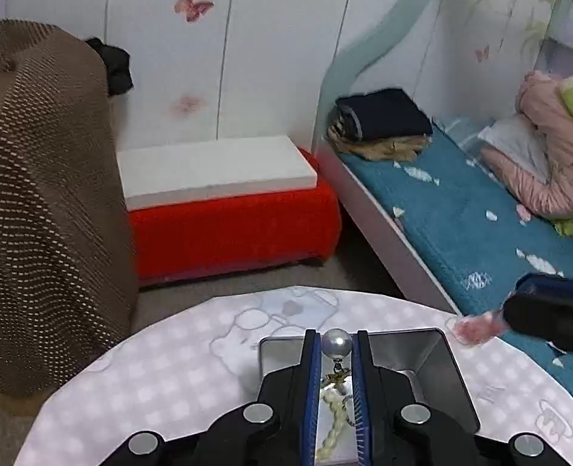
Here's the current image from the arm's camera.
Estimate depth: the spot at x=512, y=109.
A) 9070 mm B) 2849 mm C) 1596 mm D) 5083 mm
C
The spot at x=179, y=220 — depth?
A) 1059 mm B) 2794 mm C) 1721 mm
A
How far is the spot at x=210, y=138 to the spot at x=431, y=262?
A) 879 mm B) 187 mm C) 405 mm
A
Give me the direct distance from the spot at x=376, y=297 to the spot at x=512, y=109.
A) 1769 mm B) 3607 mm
A
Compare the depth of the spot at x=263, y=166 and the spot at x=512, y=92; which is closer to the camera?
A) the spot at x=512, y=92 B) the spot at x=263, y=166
B
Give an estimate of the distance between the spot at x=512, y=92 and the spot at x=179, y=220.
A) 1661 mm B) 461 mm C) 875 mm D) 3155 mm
A
